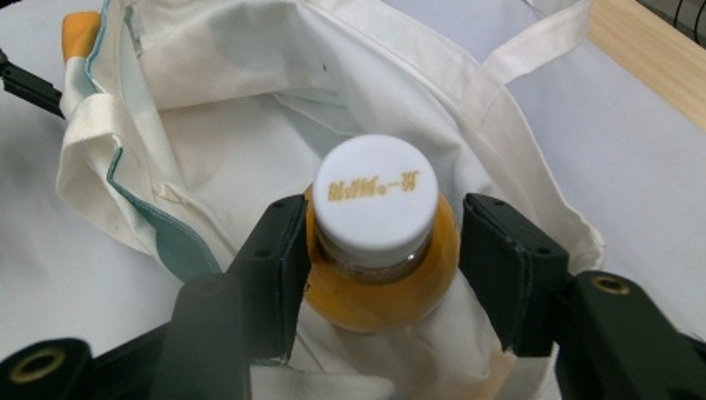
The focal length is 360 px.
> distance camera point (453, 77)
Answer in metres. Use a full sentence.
In this image, the depth of point (453, 77) is roughly 0.230 metres.
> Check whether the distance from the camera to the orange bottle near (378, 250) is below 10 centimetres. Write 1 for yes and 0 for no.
1
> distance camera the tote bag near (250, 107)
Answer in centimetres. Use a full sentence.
From the lens, the tote bag near (250, 107) is about 28.6 centimetres away.
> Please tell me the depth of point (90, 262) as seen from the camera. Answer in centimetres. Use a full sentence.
The range from the camera to point (90, 262) is 25.4 centimetres.
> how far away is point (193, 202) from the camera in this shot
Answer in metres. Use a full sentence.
The camera is separated from point (193, 202) by 0.196 metres.
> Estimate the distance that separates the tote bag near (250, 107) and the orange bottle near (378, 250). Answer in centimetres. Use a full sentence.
distance from the tote bag near (250, 107) to the orange bottle near (378, 250) is roughly 25.0 centimetres
